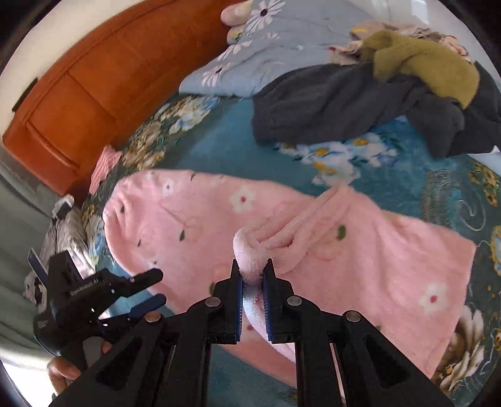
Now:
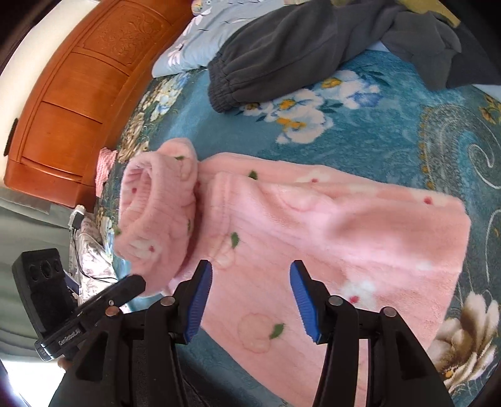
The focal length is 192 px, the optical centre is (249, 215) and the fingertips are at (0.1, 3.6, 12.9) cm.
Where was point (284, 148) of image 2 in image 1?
[318, 188]
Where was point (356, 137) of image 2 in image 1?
[377, 189]
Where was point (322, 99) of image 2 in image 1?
[352, 154]
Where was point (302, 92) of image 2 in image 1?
[336, 144]
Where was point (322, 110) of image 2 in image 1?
[352, 163]
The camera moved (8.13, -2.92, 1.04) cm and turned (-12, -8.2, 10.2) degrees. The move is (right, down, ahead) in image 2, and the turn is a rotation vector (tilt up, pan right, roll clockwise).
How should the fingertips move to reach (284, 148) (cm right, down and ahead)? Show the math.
Same point in image 1: (318, 188)
Lens distortion: small
Without the rotation = (318, 188) rotated by (12, 8.2, -10.2) degrees = (346, 126)
Parallax in x = 346 - 284 = 62 px
Pixels from centre = 346 - 249 = 97 px
Depth = (focal length * move right - pixels from centre * move ahead) / parallax = (192 * 8.13 - 97 * 1.04) / 62 = (1560.96 - 100.88) / 62 = 1460.08 / 62 = 23.5 cm
Right of the camera: about 4.5 cm
Down from the camera: about -8.6 cm
From the fingertips = (right, down, depth) - fingertips = (4.5, -8.6, 23.5) - (0.1, 3.6, 12.9) = (4.4, -12.2, 10.6) cm
Between the fingers? no
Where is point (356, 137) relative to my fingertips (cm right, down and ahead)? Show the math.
Same point in image 1: (377, 189)
Lens distortion: too large to triangulate
Depth by eye: about 17.3 cm
Right of the camera: about 11.7 cm
Down from the camera: about -8.4 cm
From the fingertips = (right, down, depth) - fingertips = (11.7, -8.4, 17.3) - (0.1, 3.6, 12.9) = (11.6, -12.0, 4.4) cm
Between the fingers? no
